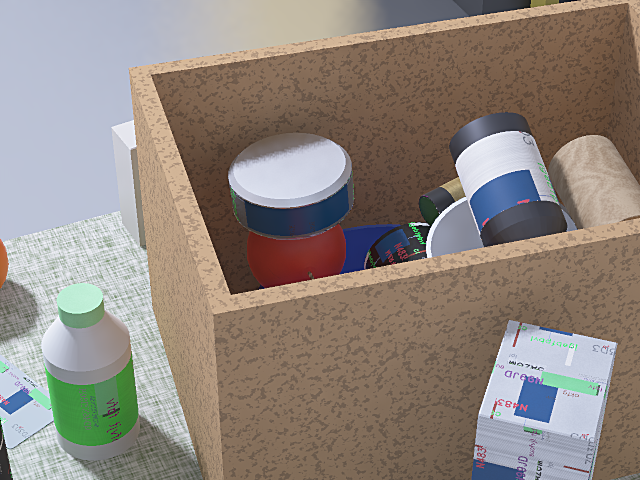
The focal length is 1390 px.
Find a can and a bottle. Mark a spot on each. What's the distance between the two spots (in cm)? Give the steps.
Can: pixel (291, 186), depth ≈ 93.3 cm
Bottle: pixel (505, 180), depth ≈ 87.7 cm
Gap across the image ≈ 13.6 cm
Depth gap = 93.3 - 87.7 = 5.6 cm
Straight-line distance = √(gap across the image² + depth gap²) = √(13.6² + 5.6²) = 14.7 cm
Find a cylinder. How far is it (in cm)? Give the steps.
Location: (594, 182)
Edge pixels: (563, 203), (627, 166)
Span in the image = √((627 - 563)² + (203 - 166)²) = 74 px
True span ≈ 4.7 cm
Depth = focal length × true span / span in the image = 1390 × 4.7 / 74 = 88.3 cm
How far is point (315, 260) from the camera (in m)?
0.963
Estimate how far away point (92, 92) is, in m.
2.562
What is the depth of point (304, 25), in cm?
275.0
